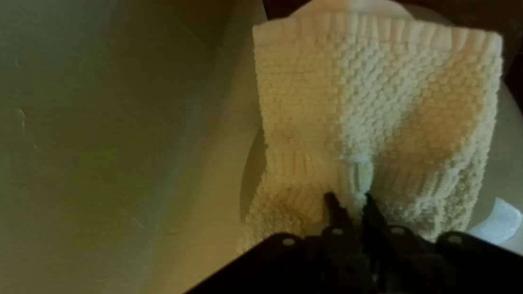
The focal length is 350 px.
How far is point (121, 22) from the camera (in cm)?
39.0
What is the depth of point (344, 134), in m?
0.149
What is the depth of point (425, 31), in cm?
14.1
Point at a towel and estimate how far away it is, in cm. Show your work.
Location: (375, 96)
Edges: (262, 122), (493, 133)
Size in pixels = sqrt((493 - 262)^2 + (133 - 122)^2) = 231 px
Physical size ≈ 10.3 cm
Depth = focal length * physical size / size in pixels = 350 * 10.3 / 231 = 15.6 cm
